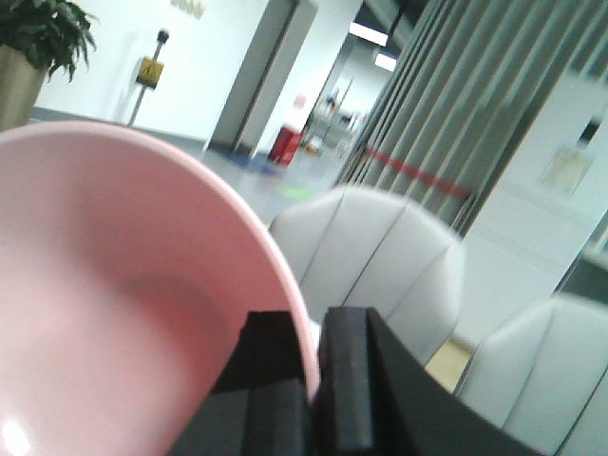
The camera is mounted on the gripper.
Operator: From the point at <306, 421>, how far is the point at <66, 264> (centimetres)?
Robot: Approx. 10.8 cm
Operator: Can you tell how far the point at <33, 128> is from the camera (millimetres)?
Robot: Approx. 120 mm
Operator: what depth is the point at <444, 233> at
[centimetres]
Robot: Approx. 115.1 cm
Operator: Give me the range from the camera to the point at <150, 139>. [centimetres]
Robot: Approx. 11.9 cm
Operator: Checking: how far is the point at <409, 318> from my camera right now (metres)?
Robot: Approx. 1.058 m
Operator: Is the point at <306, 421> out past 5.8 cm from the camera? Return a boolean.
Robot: True
